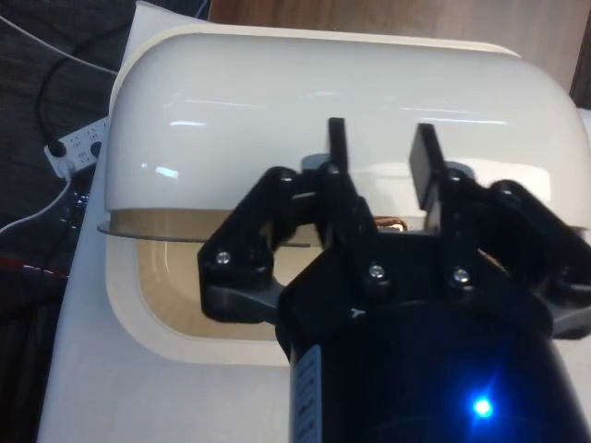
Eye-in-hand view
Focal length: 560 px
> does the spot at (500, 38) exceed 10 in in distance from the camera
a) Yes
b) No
a) Yes
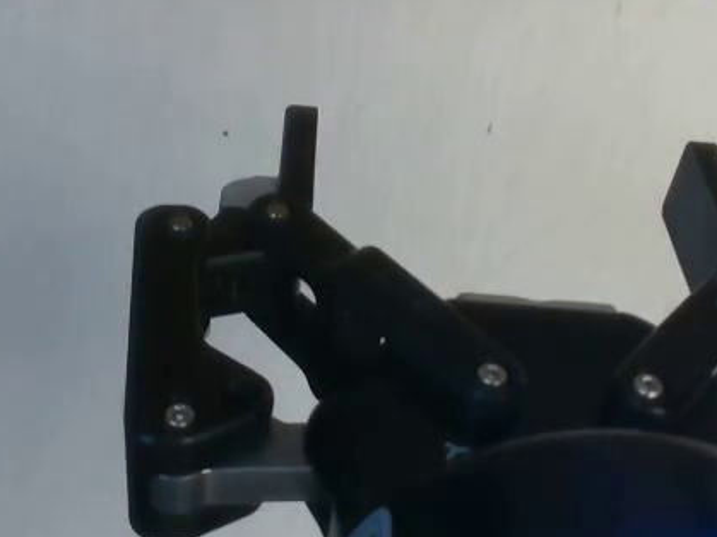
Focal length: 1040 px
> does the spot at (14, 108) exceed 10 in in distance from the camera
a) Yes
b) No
a) Yes
